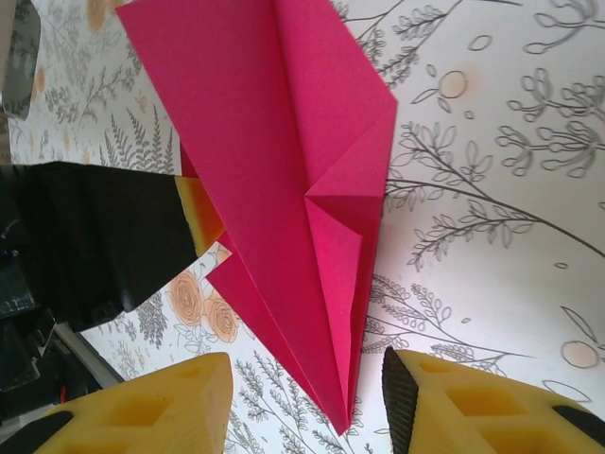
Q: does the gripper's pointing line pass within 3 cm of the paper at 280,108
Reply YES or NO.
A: NO
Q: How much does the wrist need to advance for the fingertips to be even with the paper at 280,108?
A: about 9.2 cm
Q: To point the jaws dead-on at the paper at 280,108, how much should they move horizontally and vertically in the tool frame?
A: left: 1.1 cm, up: 5.1 cm
